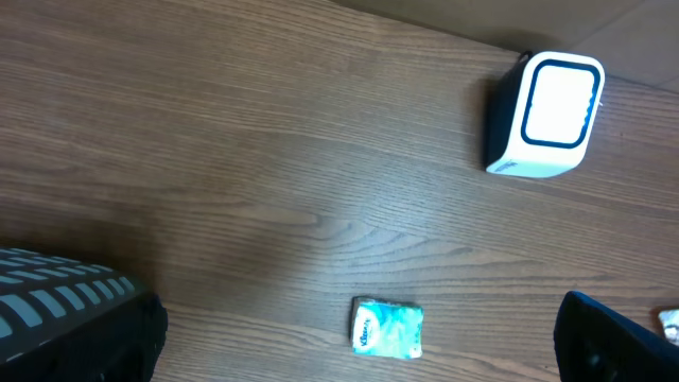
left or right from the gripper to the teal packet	right
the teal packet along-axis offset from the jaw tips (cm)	19.5
